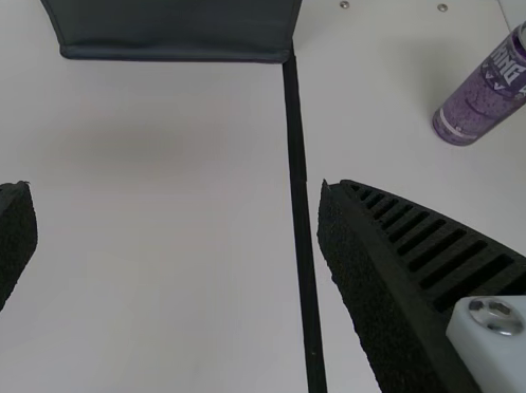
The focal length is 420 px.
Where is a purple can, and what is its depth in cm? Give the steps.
Position in the image: (508, 79)
Opposite edges: (480, 65), (521, 106)
Apparent size = √((521 - 480)² + (106 - 65)²) = 58 px
True size ≈ 5.6 cm
Distance = focal length × true size / apparent size = 420 × 5.6 / 58 = 40.6 cm
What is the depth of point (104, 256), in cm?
43.3
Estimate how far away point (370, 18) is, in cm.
57.8
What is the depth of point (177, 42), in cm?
51.7
